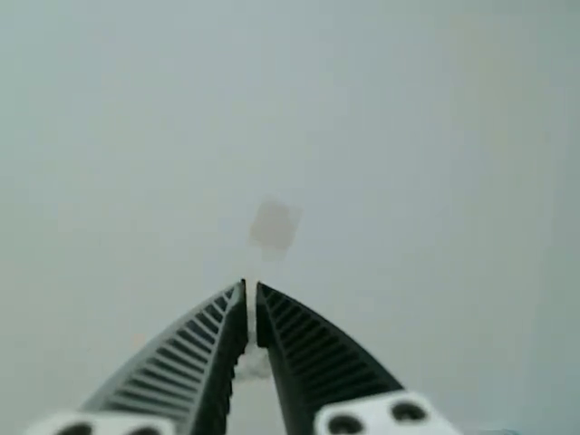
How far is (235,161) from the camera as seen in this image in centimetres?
40.0

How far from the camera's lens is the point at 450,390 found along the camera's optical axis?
485 millimetres

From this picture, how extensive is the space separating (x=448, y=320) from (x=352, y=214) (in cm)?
17.5

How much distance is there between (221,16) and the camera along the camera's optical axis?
1.276ft

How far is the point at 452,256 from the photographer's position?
1.549ft

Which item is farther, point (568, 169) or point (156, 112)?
point (568, 169)

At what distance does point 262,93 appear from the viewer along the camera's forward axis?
403mm

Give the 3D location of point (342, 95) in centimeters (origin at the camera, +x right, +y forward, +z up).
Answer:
(5.5, 42.4, 12.8)

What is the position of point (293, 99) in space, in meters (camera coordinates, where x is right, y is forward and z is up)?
(0.004, 0.411, 0.120)

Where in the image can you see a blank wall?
(408,136)

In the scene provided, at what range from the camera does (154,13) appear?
14.69 inches

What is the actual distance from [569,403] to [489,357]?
0.15 meters

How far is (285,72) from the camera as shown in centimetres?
40.8

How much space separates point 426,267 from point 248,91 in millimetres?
273

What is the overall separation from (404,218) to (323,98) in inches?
6.23

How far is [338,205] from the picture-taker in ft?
1.42
